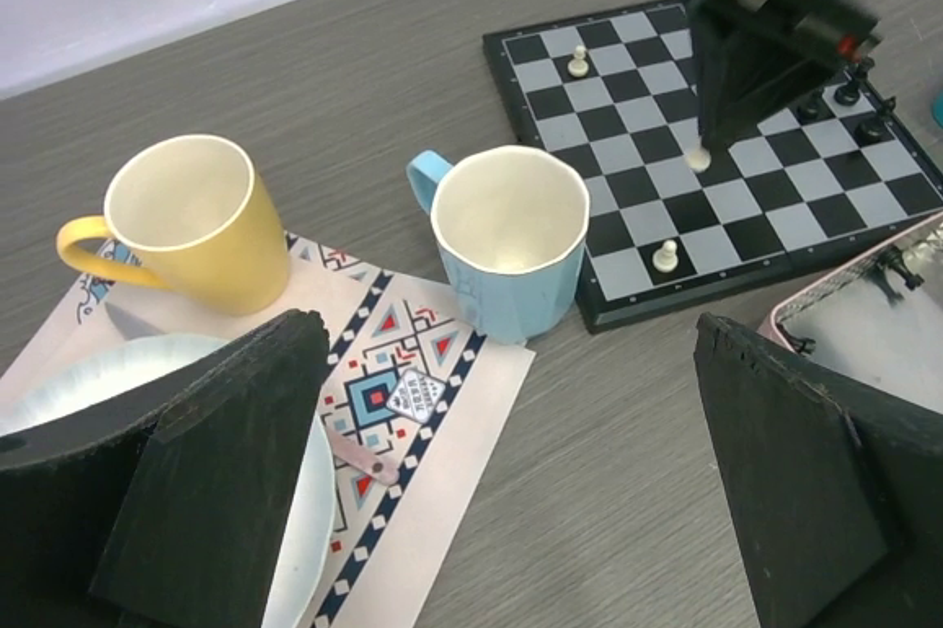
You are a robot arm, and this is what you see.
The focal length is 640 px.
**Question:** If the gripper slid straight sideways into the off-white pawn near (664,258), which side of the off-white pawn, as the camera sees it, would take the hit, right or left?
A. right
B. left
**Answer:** B.

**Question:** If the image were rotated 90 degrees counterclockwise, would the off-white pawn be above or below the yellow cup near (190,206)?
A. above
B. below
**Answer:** A.

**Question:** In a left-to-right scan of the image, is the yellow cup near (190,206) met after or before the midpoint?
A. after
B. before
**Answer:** B.

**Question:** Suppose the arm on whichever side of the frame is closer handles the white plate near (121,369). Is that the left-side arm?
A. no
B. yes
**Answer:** B.

